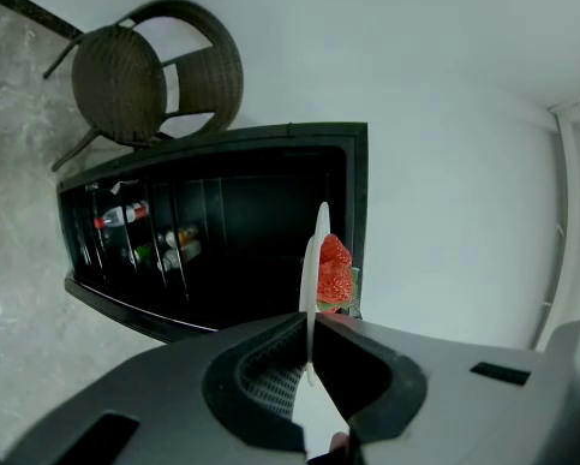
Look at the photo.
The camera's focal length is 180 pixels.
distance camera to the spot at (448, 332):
0.767 meters
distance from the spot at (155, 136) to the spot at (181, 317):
0.666 meters
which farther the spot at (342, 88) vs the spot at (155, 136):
The spot at (342, 88)
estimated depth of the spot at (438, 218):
0.704 meters
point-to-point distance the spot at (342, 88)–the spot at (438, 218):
0.769 meters
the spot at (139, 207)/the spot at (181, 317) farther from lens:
The spot at (139, 207)
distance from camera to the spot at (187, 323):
0.360 meters
